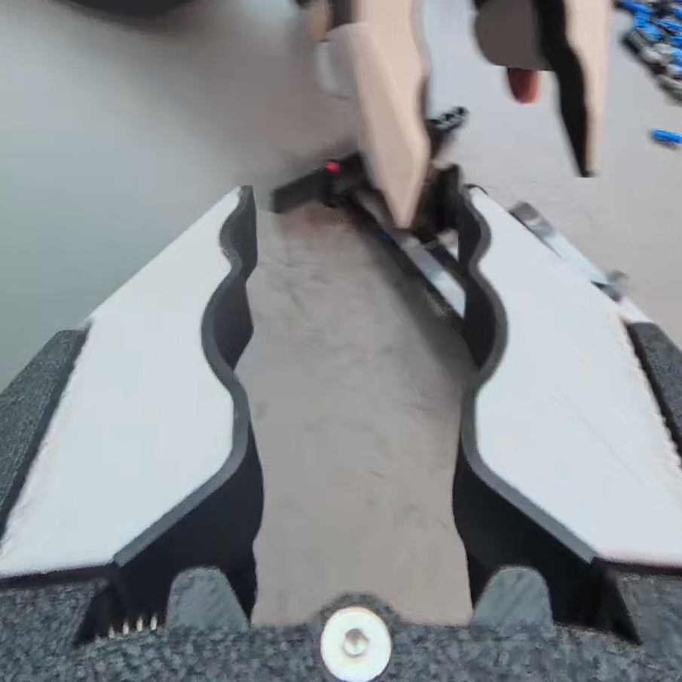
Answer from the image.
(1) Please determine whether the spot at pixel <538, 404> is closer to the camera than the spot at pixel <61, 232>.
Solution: Yes.
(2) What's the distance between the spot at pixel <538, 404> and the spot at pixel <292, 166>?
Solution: 19.7 cm.
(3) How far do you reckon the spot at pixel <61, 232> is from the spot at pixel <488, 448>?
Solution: 20.2 cm.
